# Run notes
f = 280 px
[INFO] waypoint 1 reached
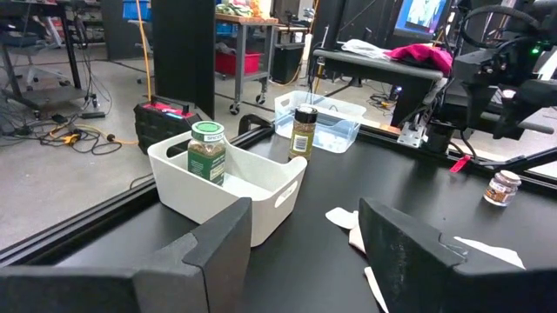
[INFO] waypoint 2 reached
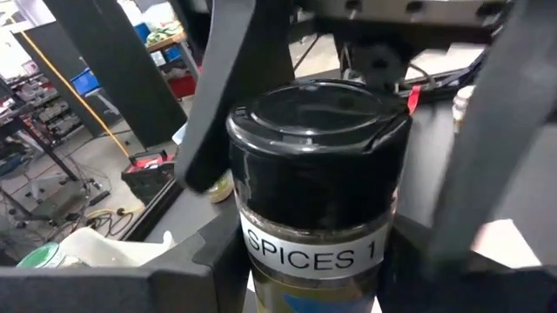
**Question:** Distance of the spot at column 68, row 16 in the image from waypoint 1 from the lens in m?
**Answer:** about 2.74 metres

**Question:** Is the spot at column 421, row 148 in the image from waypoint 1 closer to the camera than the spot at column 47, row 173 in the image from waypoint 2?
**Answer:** yes

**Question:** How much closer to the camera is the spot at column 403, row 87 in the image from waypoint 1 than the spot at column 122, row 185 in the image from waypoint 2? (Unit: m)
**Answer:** 1.82 metres

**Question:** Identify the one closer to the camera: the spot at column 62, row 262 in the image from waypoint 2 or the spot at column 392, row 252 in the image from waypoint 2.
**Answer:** the spot at column 392, row 252 in the image from waypoint 2

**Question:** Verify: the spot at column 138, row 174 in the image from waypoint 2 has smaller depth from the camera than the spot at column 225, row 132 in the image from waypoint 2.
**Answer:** no

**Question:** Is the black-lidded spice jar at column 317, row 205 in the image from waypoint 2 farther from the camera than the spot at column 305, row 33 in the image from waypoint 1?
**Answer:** no

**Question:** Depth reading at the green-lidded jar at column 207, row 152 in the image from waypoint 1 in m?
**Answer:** about 0.39 metres

